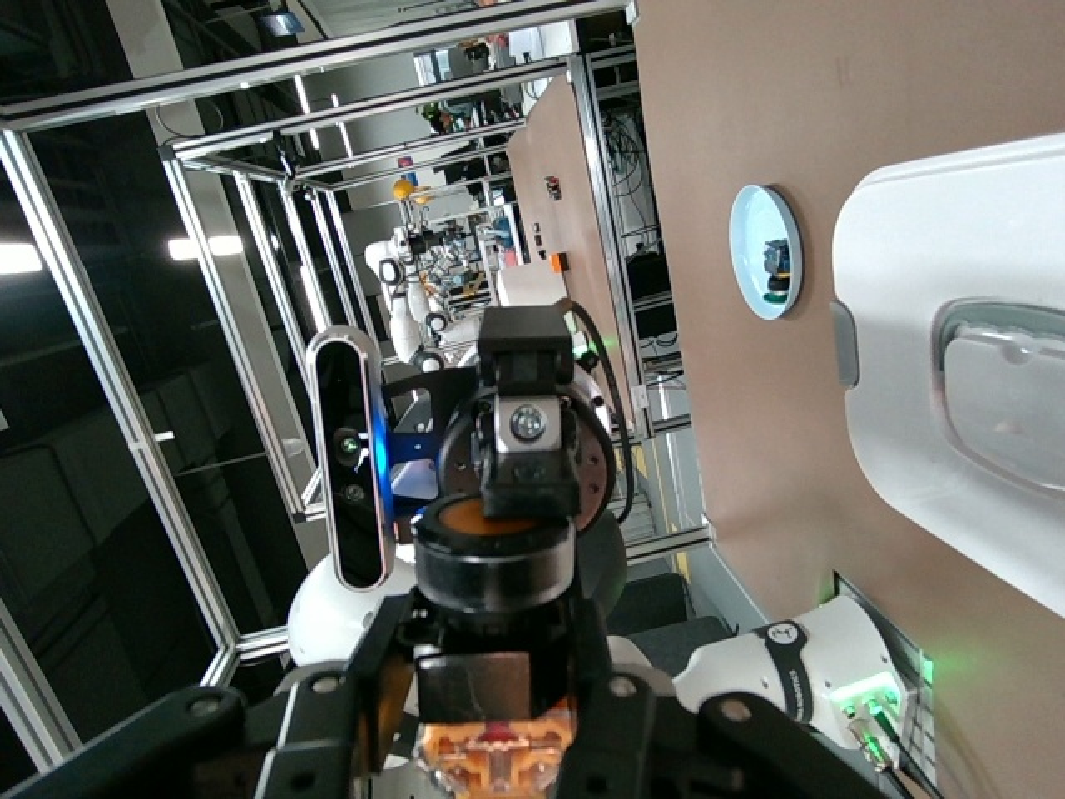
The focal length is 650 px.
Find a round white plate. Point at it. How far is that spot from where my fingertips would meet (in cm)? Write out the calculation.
Where the fingertips would meet: pixel (494, 636), depth ~ 16.4 cm
Round white plate: pixel (762, 217), depth ~ 86.6 cm
Ahead = object depth - fingertip depth = 86.6 - 16.4 = 70.2 cm
Right of the fingertips ~ 31.6 cm
Down from the fingertips ~ -30.9 cm
Total distance = sqrt(ahead**2 + right**2 + down**2) = sqrt(70.2**2 + 31.6**2 + (-30.9)**2) = 83.0 cm
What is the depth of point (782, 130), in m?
0.788
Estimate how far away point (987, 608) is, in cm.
62.0
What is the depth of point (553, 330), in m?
0.172
